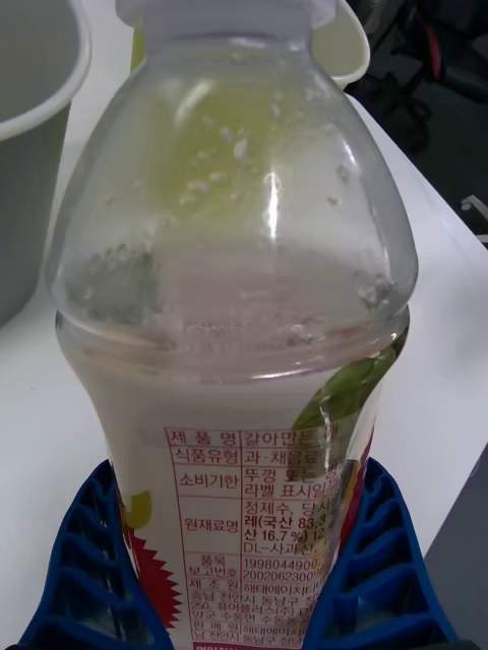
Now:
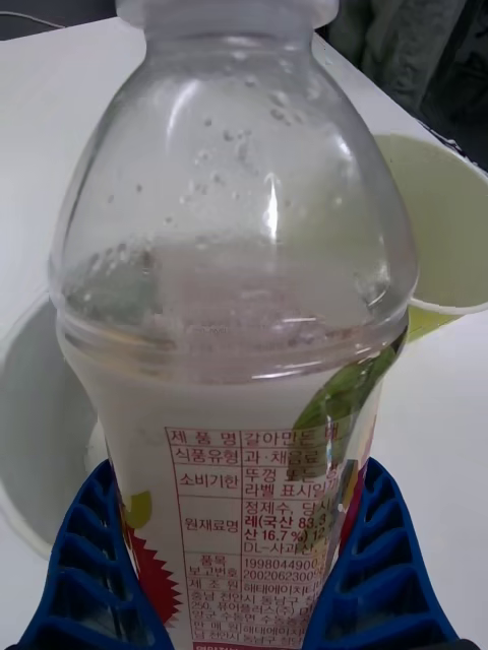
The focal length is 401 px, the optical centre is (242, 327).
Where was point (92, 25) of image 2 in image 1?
out of view
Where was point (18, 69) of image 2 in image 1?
out of view
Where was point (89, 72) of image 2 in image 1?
out of view
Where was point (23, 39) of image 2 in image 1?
out of view
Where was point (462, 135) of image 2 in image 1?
hidden
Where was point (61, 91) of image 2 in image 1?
out of view
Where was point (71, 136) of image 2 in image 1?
out of view
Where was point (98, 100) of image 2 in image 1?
out of view
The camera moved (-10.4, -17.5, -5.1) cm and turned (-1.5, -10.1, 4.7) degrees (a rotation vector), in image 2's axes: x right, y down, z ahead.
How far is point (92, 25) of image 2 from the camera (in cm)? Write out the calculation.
Match in image 1: out of view, so can't triangulate
Depth by eye ≈ 76.4 cm
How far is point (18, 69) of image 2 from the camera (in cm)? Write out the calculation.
Match in image 1: out of view, so can't triangulate
Depth by eye ≈ 67.2 cm
